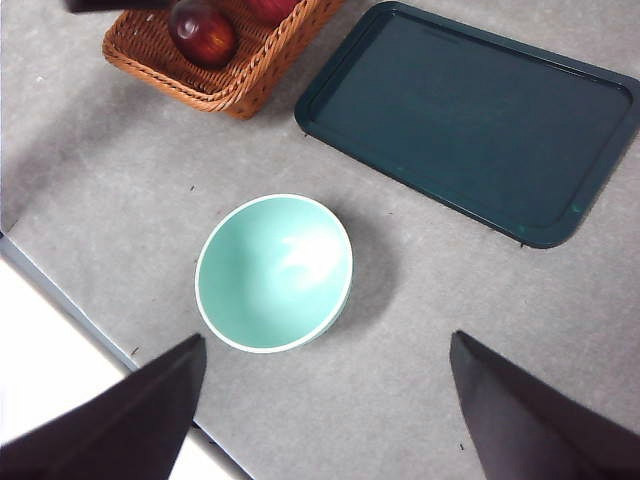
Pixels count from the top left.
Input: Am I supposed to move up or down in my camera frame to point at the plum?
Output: Up
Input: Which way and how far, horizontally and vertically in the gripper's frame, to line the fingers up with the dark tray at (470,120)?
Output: 4.8 in right; 1.0 in up
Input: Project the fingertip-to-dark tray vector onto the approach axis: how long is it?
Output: 11.6 in
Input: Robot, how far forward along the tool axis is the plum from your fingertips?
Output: 14.9 in
